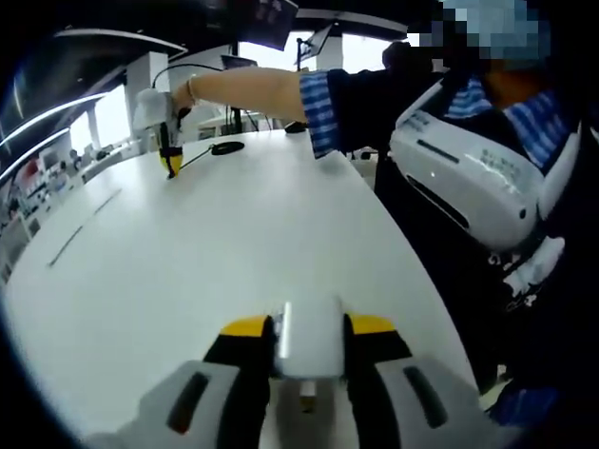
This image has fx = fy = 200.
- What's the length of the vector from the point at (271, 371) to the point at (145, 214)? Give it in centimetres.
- 30.4 cm
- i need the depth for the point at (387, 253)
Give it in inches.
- 6.8 in
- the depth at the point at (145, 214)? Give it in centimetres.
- 25.2 cm
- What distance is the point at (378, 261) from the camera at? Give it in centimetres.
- 16.6 cm
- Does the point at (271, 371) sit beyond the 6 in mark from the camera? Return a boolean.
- false
